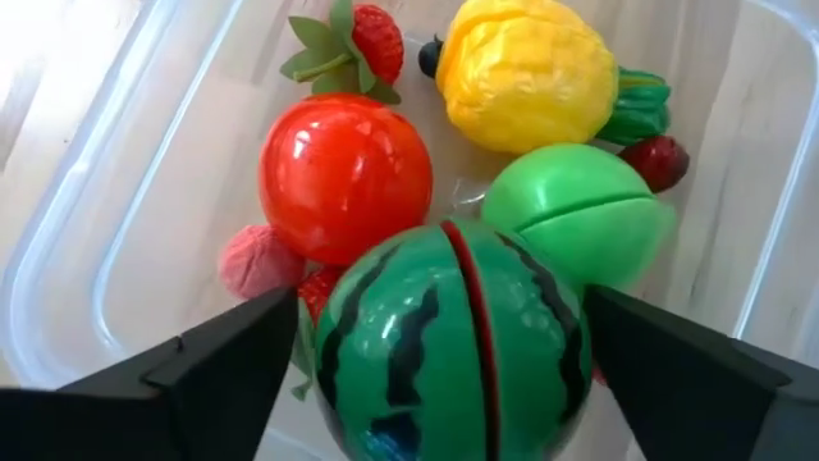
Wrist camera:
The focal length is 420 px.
Determine whether the strawberry at 371,41 lies to the left or right of the gripper fingers in image coordinates.
left
Would you say the red ball at 343,173 is to the right of my fingertips?
no
Is the straight-line distance from the robot's fingertips to the striped toy watermelon at 448,346 at most 7 centimeters?
yes
Along the camera's depth axis, is the strawberry at 371,41 farther or closer than the striped toy watermelon at 448,346?
farther
Looking at the striped toy watermelon at 448,346, would the red ball at 343,173 have to come closer to the camera or go farther from it to end up there?
closer
If the gripper has to avoid the strawberry at 371,41, which way should it move vertically in the image, up or down?
down
Against the red ball at 343,173, is the strawberry at 371,41 down or up in the picture?
up
